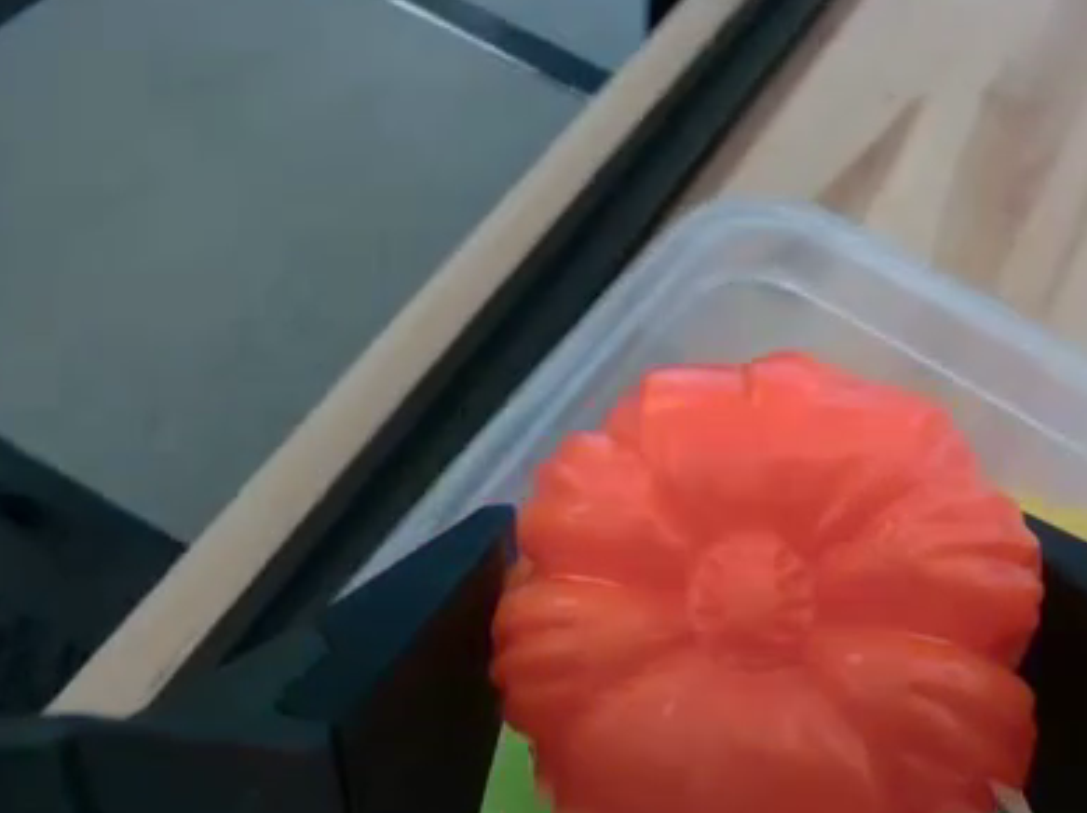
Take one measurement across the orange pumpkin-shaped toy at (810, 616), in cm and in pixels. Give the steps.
Physical span ≈ 4.6 cm
Opposite edges: (498, 616), (1035, 616)
Span in pixels = 1035 - 498 = 537 px
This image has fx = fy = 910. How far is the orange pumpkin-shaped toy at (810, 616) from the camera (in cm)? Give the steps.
Depth = focal length * physical span / span in pixels = 910 * 4.6 / 537 = 7.8 cm
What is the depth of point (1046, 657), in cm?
8.3
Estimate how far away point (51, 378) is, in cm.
114.0
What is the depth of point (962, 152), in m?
0.298
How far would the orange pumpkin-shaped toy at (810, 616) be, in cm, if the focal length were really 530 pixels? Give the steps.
Depth = focal length * physical span / span in pixels = 530 * 4.6 / 537 = 4.5 cm
